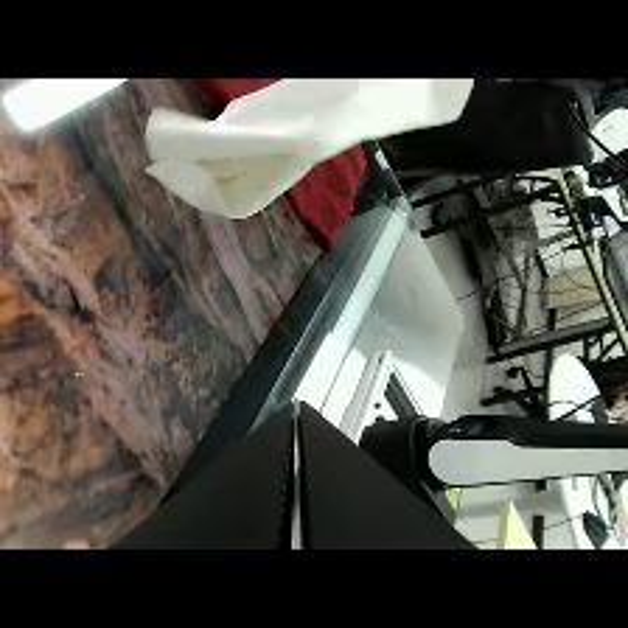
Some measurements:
the surface at x=393, y=449 depth (from camera):
78 cm
depth to the surface at x=536, y=152:
158 cm
depth at the surface at x=169, y=463:
58 cm
the surface at x=273, y=306 distance from lens:
78 cm
depth at the surface at x=430, y=349:
114 cm
nearest to cam (the surface at x=391, y=270|the surface at x=18, y=242):
The surface at x=18, y=242
distance from the surface at x=536, y=152 to the surface at x=430, y=349:
72 cm
